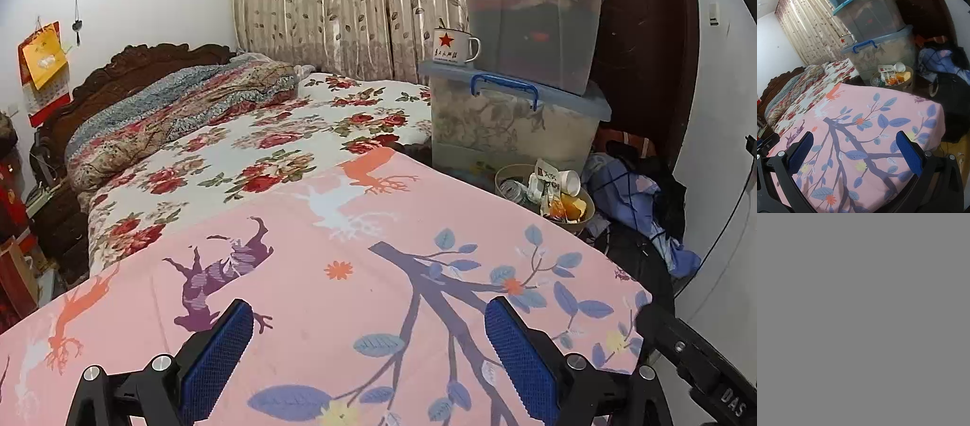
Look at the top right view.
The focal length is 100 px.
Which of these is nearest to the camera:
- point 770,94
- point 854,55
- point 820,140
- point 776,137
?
point 776,137

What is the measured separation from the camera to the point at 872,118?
289mm

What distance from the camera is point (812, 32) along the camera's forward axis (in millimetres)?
1262

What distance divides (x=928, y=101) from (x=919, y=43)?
1.068 meters

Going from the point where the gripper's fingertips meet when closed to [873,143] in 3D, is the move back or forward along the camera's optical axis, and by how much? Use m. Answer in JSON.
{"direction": "forward", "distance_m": 0.099}

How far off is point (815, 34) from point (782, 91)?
134.9 centimetres

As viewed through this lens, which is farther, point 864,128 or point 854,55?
point 854,55

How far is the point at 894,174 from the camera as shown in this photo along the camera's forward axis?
0.154 m

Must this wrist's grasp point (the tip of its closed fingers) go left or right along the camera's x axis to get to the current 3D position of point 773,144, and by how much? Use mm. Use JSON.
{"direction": "left", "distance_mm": 137}

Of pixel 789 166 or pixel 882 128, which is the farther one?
pixel 882 128

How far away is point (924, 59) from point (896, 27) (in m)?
0.324

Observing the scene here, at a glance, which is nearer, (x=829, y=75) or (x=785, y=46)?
(x=829, y=75)

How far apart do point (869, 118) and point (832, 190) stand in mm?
222

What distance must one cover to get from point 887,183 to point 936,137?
139 millimetres

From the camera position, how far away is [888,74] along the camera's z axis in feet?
1.356

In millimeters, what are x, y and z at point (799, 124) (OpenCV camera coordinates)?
(-368, 103, 493)

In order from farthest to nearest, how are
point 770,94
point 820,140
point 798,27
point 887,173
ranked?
point 770,94 > point 798,27 > point 820,140 > point 887,173

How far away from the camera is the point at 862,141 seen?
24.4cm

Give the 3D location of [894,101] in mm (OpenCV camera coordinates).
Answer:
(97, -16, 301)

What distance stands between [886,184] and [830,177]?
0.134 meters

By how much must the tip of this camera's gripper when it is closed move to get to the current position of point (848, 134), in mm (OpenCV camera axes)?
(-34, 45, 151)

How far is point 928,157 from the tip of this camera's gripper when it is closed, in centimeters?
9.4

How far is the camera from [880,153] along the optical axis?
201mm

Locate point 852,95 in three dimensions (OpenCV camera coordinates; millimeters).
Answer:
(-47, -47, 440)

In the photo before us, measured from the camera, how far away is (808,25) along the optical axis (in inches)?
45.98

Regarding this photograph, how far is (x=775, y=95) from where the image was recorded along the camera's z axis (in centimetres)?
162.1

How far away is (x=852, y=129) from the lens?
0.290m
